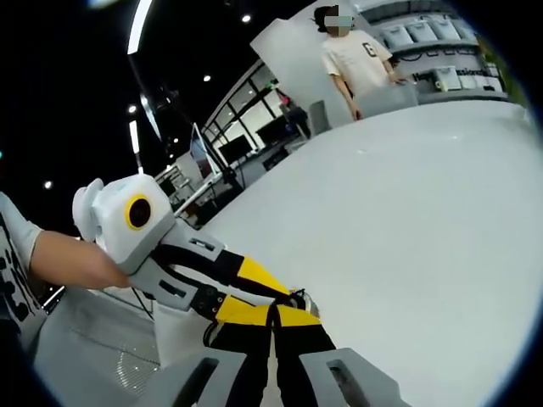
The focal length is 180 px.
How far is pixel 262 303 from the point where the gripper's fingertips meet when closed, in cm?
6.4

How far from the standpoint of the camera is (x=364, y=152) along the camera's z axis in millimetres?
388

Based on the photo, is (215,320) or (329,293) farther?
(329,293)

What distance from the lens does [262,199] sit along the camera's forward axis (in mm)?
512

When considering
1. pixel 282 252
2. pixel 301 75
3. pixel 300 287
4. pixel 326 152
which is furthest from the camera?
pixel 301 75

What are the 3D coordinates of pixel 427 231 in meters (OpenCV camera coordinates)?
(0.151, 0.016, 0.128)

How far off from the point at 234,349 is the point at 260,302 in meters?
0.132

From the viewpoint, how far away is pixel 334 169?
1.315ft

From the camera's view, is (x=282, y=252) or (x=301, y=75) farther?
(x=301, y=75)

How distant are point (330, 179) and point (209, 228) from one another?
422 millimetres

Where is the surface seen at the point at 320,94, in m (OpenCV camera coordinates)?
(0.598, -1.538, 1.855)

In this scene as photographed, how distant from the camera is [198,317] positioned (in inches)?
8.20

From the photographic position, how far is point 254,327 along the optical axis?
74 mm

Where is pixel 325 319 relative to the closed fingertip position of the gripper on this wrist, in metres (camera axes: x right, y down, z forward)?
(0.039, 0.025, 0.001)

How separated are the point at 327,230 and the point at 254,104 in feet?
13.151

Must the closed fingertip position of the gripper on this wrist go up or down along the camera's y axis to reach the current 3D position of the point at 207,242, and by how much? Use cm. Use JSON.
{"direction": "up", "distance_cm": 3.7}

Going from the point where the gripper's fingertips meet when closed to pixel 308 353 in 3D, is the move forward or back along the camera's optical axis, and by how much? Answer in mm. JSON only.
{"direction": "back", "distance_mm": 71}

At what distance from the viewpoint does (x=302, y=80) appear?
1.882 metres

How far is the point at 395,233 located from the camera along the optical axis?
0.154 m

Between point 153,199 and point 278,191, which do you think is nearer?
point 153,199

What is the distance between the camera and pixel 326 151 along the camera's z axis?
59.7 cm

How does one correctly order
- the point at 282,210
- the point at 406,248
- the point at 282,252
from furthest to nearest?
the point at 282,210, the point at 282,252, the point at 406,248

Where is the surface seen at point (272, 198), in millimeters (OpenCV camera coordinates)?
(-1, -42, 463)

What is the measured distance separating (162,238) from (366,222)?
0.219 m

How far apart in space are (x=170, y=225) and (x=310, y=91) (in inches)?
97.75

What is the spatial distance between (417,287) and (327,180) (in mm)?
301

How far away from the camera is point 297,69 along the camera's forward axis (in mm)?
1800
